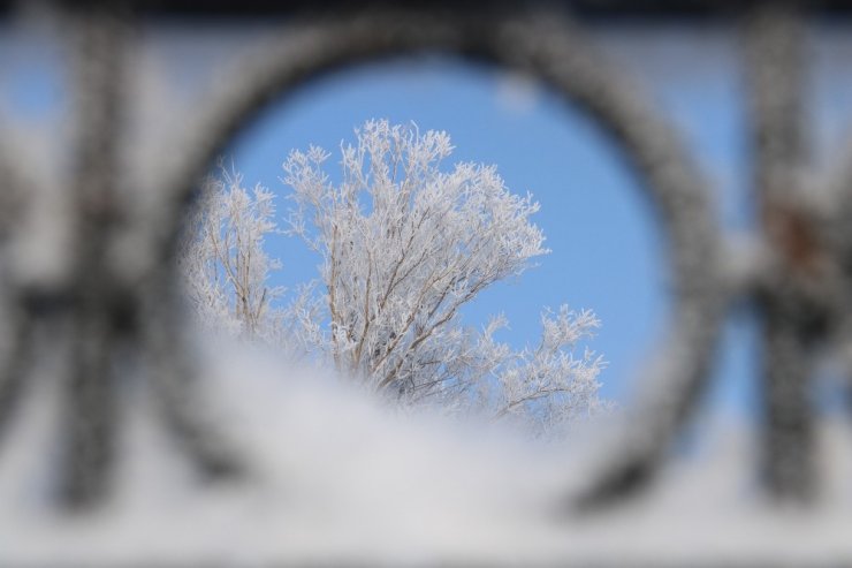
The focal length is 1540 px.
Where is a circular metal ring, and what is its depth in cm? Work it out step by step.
Pixel: (578, 88)
Opposite edges: (293, 28), (721, 313)
Apparent size = √((721 − 293)² + (313 − 28)²) = 514 px
True size ≈ 11.5 cm
Depth = focal length × true size ÷ apparent size = 1540 × 11.5 ÷ 514 = 34.5 cm
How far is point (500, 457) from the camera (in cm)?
35.2
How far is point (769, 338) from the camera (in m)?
0.338
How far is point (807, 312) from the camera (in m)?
0.336
